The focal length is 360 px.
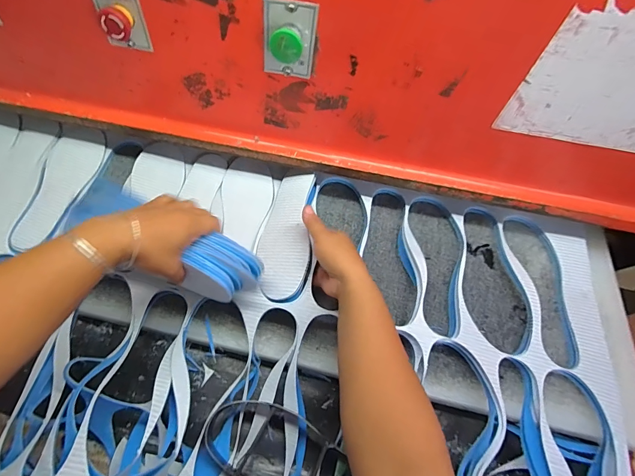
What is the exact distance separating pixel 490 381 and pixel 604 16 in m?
0.413

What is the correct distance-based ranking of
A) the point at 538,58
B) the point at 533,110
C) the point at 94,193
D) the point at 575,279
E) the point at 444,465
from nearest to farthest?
1. the point at 444,465
2. the point at 538,58
3. the point at 533,110
4. the point at 94,193
5. the point at 575,279

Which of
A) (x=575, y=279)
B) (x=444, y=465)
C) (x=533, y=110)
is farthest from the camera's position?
(x=575, y=279)

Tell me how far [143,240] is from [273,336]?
0.765 ft

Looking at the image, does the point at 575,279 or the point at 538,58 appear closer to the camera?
the point at 538,58

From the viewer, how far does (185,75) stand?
480 mm

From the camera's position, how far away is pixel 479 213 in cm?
62.9

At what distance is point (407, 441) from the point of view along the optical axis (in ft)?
1.110

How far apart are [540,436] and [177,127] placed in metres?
0.655

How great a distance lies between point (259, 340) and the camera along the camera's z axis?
0.494 m

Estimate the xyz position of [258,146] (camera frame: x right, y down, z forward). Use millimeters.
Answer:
(-96, -145, 559)

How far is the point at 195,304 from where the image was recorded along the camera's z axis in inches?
19.38

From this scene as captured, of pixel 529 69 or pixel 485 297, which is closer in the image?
pixel 529 69

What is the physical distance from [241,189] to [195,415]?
34.7 cm

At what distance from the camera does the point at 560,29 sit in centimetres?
37.9

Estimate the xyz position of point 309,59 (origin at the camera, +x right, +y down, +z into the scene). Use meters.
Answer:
(-0.012, -0.219, 0.436)

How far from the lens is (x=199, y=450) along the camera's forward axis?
0.418 metres

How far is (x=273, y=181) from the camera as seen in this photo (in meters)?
0.609

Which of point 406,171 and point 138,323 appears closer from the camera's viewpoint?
point 138,323

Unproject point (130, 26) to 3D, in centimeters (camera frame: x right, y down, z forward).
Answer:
(-22.8, -25.7, 41.4)

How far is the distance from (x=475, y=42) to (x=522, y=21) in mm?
43

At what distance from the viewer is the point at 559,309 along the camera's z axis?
0.577 m

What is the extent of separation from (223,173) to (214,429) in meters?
0.392
